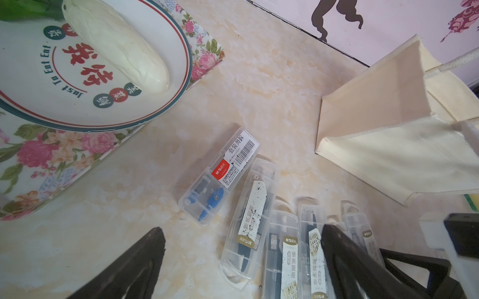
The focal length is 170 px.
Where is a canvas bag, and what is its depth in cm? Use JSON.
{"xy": [390, 117], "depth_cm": 20.3}
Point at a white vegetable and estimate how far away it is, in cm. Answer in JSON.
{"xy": [95, 21], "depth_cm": 16.6}
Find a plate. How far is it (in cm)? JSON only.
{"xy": [63, 88], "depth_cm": 17.7}
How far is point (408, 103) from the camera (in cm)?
19.0
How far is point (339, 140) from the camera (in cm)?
26.0
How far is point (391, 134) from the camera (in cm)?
21.8
